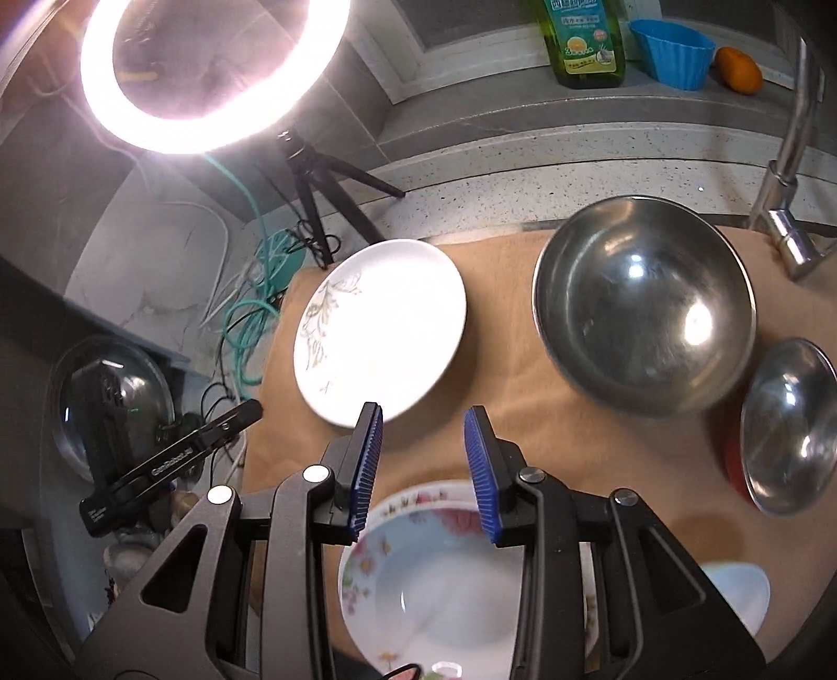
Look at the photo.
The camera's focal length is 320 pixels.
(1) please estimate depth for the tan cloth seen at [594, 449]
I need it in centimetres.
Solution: 18.3 cm.
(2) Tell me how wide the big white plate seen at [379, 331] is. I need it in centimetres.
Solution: 17.6 cm.
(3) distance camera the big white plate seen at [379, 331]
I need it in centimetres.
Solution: 30.5 cm.
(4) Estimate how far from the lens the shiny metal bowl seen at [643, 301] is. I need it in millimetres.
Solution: 179 mm.
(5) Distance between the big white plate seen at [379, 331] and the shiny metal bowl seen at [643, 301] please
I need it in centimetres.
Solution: 22.7 cm.
